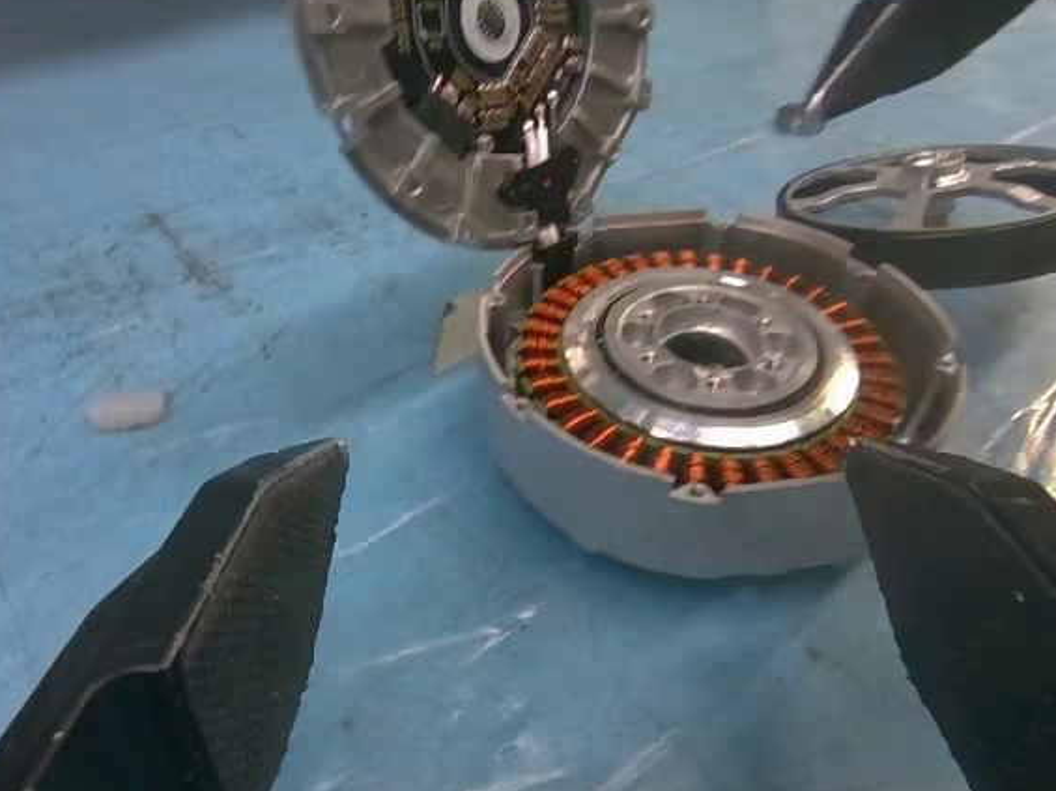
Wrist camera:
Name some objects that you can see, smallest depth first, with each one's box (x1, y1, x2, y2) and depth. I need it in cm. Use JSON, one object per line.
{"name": "round metal motor cover", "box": [478, 211, 966, 580], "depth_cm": 12.5}
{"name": "small white foam piece", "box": [86, 391, 168, 434], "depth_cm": 16.9}

